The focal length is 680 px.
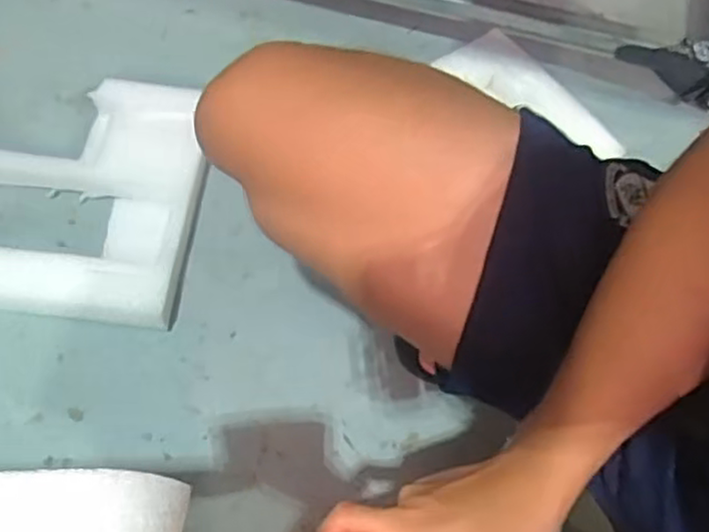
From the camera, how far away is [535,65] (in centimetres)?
93.3

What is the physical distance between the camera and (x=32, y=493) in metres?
0.188

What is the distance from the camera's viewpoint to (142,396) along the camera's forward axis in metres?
0.756

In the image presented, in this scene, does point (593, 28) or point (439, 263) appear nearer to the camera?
point (439, 263)

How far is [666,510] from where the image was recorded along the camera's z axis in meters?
0.463

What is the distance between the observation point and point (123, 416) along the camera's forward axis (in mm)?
745

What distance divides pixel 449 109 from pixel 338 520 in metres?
0.283

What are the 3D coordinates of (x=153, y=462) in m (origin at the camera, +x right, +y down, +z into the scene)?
(-0.217, 0.210, 0.727)

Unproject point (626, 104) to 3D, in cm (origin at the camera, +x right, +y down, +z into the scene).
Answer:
(35.0, -21.6, 94.9)

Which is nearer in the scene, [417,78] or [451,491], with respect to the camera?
[451,491]

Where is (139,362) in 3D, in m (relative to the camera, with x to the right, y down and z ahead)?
(-0.249, 0.111, 0.770)

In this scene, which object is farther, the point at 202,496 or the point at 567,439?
the point at 202,496

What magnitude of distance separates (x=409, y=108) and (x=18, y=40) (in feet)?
2.404

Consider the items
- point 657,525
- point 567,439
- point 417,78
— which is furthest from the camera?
point 417,78

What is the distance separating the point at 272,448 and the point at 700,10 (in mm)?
888

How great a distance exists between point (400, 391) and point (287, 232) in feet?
1.117

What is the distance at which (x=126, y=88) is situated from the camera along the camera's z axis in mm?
846

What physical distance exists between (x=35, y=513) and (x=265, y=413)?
23.24 inches

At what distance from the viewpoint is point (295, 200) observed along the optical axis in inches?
19.54

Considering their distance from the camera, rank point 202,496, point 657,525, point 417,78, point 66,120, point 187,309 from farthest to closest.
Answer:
point 66,120, point 187,309, point 202,496, point 417,78, point 657,525

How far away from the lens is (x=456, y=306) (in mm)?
490

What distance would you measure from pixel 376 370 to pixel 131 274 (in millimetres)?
301

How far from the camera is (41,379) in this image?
743 millimetres
